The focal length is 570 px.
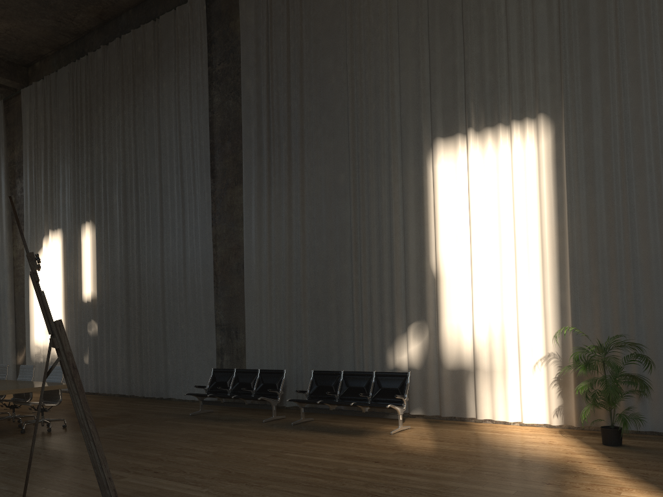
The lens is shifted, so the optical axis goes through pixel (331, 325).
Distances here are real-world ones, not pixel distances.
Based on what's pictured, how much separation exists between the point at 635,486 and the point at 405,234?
17.3 feet

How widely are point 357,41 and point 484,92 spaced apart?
2.63m

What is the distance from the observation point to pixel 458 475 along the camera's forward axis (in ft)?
18.5

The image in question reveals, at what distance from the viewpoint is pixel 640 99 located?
24.0 ft

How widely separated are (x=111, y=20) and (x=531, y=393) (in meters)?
13.4

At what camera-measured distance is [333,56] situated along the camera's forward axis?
33.0 feet

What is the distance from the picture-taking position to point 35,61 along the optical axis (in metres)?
16.1

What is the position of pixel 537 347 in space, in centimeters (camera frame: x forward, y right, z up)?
(805, 291, -32)

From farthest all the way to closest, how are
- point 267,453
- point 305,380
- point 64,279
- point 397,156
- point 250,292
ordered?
point 64,279, point 250,292, point 305,380, point 397,156, point 267,453

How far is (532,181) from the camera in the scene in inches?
319

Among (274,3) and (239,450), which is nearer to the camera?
(239,450)

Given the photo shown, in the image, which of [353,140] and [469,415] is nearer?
[469,415]

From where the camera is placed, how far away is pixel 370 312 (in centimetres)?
966

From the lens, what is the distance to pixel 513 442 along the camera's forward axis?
7.18 meters

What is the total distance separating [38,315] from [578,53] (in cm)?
1456

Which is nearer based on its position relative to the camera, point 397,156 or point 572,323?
point 572,323

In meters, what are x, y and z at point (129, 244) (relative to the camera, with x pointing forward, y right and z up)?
(13.57, -4.83, 1.92)

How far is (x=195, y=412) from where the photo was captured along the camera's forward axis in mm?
10448

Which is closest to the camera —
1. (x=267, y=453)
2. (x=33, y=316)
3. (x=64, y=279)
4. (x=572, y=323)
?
(x=267, y=453)

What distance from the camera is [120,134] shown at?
1360 cm

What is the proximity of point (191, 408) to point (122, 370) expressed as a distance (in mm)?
3238

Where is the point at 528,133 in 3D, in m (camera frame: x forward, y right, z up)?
(8.11, 2.81, 2.73)

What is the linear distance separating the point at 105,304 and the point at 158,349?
224 centimetres
